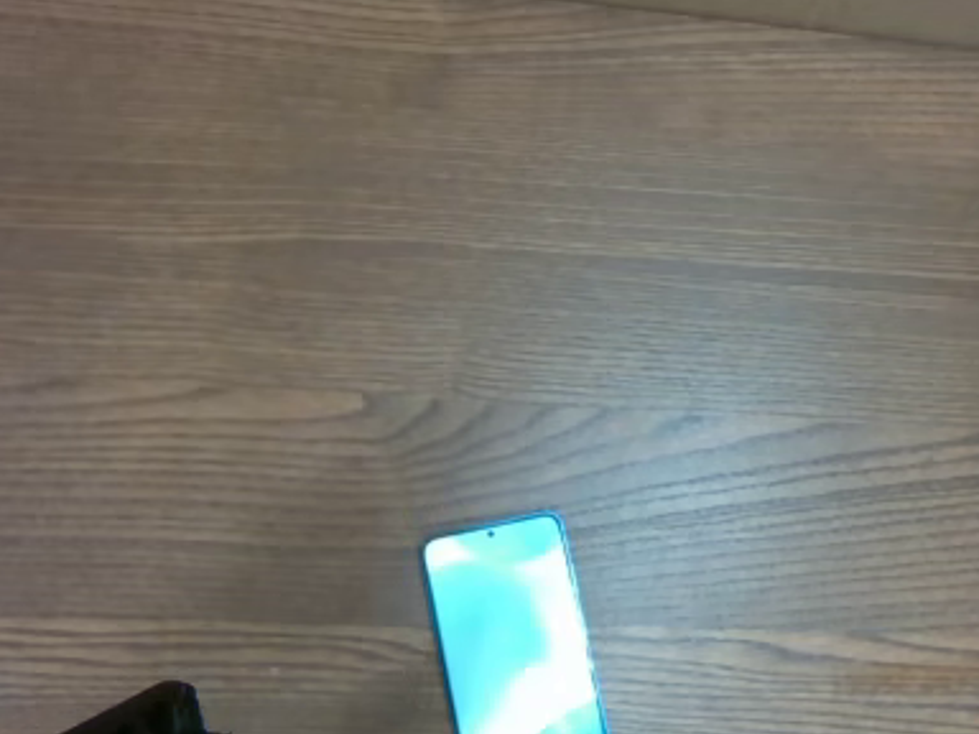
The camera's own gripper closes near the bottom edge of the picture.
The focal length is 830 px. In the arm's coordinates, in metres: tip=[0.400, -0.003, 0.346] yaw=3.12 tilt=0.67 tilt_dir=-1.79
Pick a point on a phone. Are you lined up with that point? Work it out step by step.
Phone: at (508, 612)
Spot straight below the gripper: (503, 626)
Gap right in the picture ≈ 0.002 m
Gap up in the picture ≈ 0.006 m
Picture right, in the arm's axes = (cos(yaw), sin(yaw)) = (cos(3.12), sin(3.12)) = (-1.000, 0.022)
Picture up, in the arm's axes = (-sin(yaw), cos(yaw)) = (-0.022, -1.000)
Move = gap right * picture right + gap up * picture up = 0.002 * (-1.000, 0.022) + 0.006 * (-0.022, -1.000) = (-0.002, -0.006) m
New position = tip + move = (0.400, -0.003) + (-0.002, -0.006) = (0.398, -0.009) m
Distance to move = sqrt((-0.002)^2 + (-0.006)^2) = 0.006 m
Lined up (within 0.02 m)? 0.006 < 0.02, so yes
